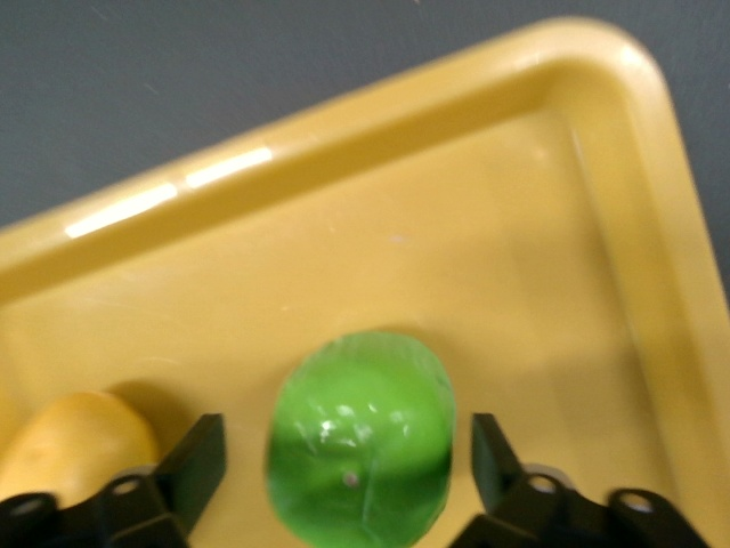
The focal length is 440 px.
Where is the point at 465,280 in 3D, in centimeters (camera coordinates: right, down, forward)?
(4.2, 0.2, 18.8)

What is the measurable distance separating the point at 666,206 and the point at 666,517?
0.11 metres

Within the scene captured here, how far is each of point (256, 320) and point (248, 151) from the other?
0.07 meters

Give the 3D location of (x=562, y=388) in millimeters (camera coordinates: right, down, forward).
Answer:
(85, 49, 191)

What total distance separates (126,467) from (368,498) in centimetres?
11.3

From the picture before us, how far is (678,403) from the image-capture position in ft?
0.59

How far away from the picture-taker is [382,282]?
190 millimetres

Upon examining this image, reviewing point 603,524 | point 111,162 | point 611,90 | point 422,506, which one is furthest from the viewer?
point 111,162

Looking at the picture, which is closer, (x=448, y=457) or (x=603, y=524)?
(x=603, y=524)

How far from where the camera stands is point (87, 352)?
209 millimetres

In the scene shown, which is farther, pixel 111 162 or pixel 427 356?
pixel 111 162

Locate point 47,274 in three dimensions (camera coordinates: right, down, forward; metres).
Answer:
(-0.147, -0.001, 0.200)

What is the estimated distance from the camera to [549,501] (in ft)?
0.33

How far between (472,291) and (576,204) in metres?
0.06

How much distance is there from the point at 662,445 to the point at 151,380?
0.23m

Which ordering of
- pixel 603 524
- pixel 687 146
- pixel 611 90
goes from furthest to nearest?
pixel 687 146, pixel 611 90, pixel 603 524

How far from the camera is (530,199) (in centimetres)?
18.4

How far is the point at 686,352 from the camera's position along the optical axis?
0.555 feet

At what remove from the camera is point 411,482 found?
134 millimetres

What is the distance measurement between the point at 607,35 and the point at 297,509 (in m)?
0.19

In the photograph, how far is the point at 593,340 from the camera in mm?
188

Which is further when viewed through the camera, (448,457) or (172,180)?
(172,180)

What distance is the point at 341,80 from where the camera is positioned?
0.629 ft
